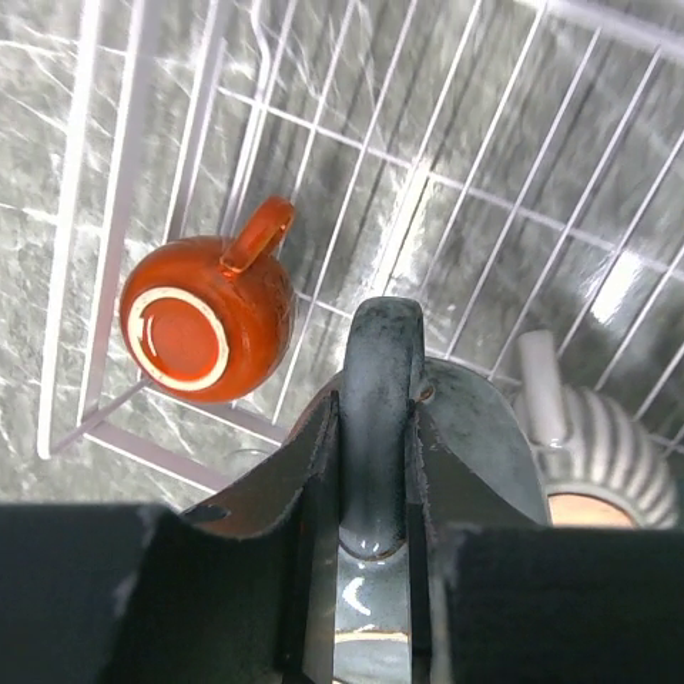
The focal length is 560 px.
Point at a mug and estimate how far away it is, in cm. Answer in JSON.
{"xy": [207, 302], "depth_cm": 24.7}
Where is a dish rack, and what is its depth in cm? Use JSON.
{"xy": [669, 46], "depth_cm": 26.8}
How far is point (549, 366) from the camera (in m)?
0.241
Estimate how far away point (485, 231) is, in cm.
31.7
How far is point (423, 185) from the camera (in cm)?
31.3
